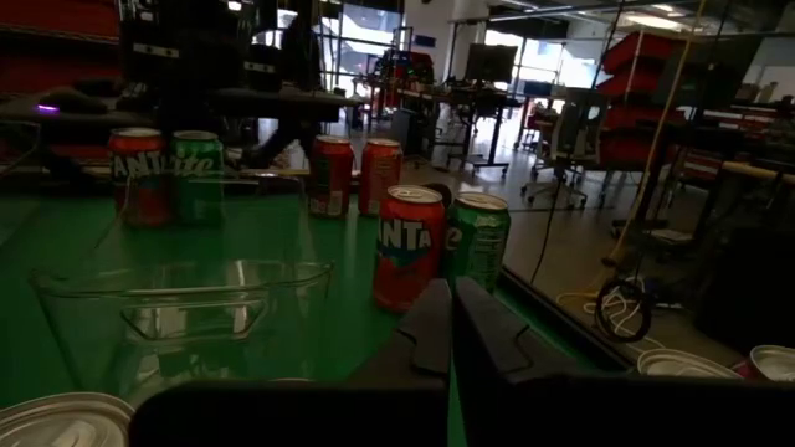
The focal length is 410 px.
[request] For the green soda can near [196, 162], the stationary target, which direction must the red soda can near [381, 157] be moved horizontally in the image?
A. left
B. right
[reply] A.
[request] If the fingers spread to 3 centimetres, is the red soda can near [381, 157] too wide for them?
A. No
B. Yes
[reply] B.
